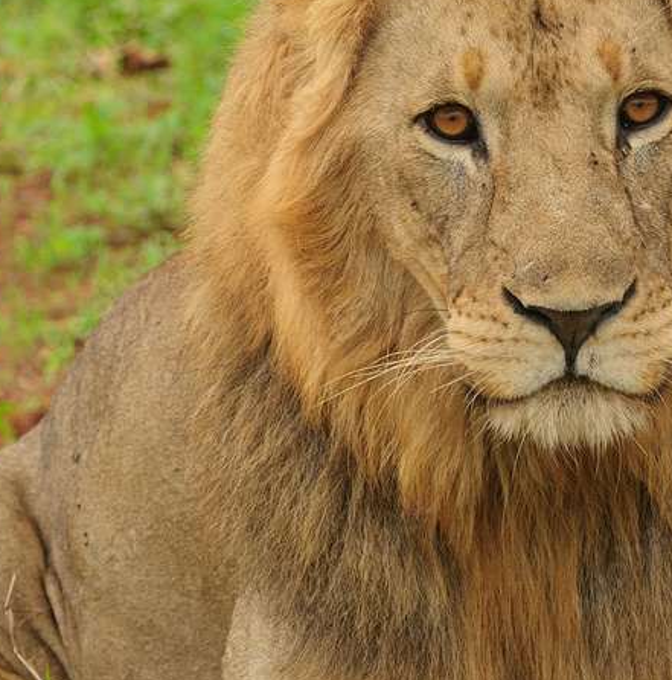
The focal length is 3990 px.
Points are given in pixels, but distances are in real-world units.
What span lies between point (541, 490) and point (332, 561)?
45 cm

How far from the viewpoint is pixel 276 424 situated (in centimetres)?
715

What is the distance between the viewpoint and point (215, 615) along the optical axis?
26.7 feet

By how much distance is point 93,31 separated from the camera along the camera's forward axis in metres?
16.9

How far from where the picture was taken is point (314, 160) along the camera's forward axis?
657 cm

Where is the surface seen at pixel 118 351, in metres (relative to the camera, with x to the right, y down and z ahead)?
(-0.48, 0.03, 8.85)

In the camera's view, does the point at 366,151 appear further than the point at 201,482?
No

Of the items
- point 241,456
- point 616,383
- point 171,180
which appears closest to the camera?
point 616,383

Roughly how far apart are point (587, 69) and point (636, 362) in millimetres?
531

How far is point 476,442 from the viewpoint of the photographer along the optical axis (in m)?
6.63

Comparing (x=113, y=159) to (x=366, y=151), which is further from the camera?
(x=113, y=159)

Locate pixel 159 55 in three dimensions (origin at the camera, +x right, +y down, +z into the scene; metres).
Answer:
(-0.72, -1.16, 16.37)

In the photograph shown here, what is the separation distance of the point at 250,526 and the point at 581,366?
1494mm

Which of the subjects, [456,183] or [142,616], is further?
[142,616]

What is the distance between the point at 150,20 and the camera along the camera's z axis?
16810 millimetres

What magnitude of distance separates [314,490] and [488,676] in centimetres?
48

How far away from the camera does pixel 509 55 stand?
6239 millimetres

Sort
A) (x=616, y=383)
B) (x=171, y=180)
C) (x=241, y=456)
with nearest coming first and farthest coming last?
(x=616, y=383), (x=241, y=456), (x=171, y=180)

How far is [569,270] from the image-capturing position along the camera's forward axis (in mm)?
5816

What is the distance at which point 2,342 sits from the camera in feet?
43.6

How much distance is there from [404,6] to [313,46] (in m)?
0.19

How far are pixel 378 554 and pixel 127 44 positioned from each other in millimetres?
9796

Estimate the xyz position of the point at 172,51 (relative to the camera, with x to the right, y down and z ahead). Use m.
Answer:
(-0.66, -1.18, 16.29)
